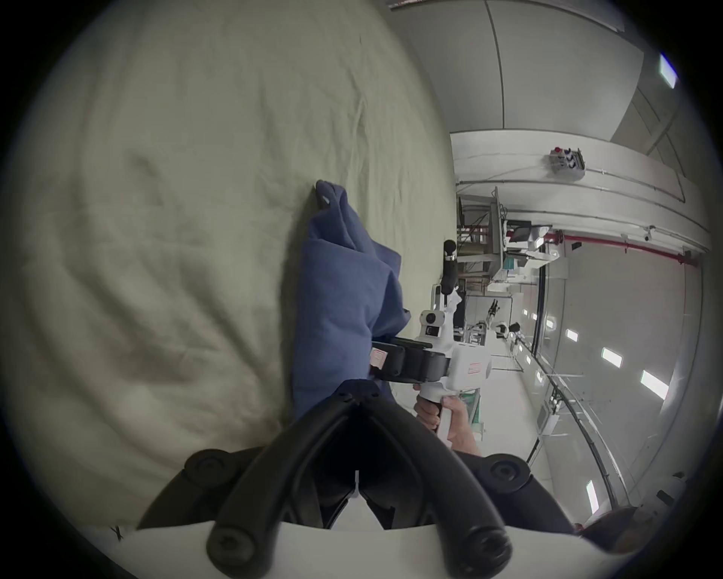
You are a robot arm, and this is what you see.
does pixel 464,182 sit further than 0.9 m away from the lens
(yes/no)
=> yes
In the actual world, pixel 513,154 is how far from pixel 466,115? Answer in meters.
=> 0.83
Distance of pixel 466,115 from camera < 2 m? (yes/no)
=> yes
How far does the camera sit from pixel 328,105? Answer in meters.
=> 0.14
